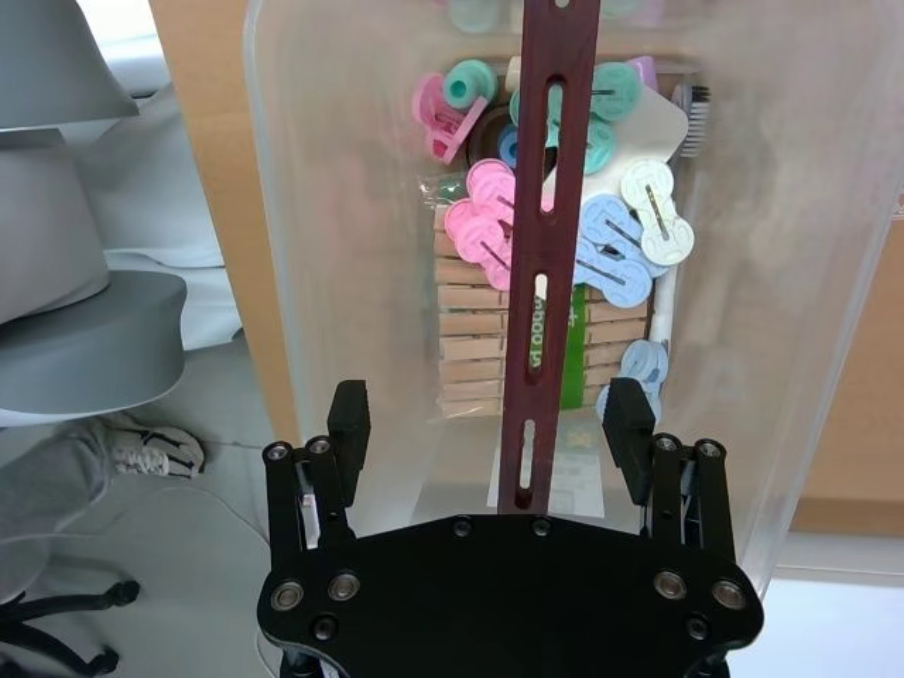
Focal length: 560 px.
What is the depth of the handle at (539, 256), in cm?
15.4
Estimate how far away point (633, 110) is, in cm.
25.0
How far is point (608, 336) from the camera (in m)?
0.31
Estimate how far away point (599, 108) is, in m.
0.24
